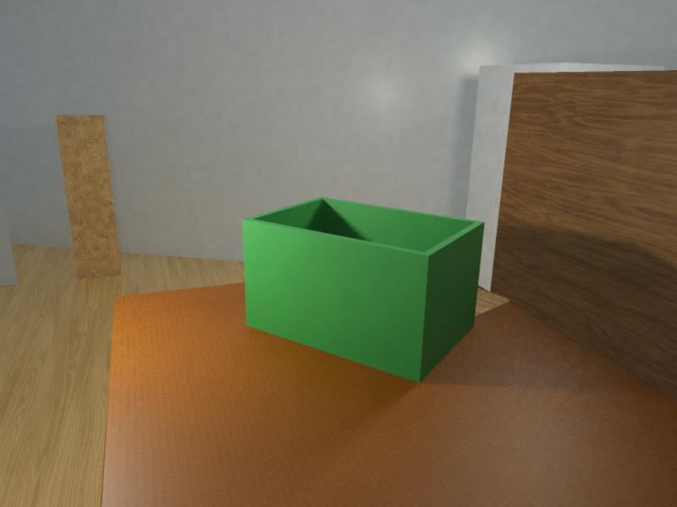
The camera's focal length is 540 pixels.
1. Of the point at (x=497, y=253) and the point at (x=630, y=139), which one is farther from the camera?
The point at (x=497, y=253).
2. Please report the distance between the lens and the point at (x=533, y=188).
138 centimetres.
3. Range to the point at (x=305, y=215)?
116 centimetres.
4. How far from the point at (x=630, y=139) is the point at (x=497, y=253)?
53 centimetres.
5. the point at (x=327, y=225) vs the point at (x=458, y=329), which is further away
The point at (x=327, y=225).
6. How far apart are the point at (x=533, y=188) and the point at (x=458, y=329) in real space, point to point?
56 centimetres.
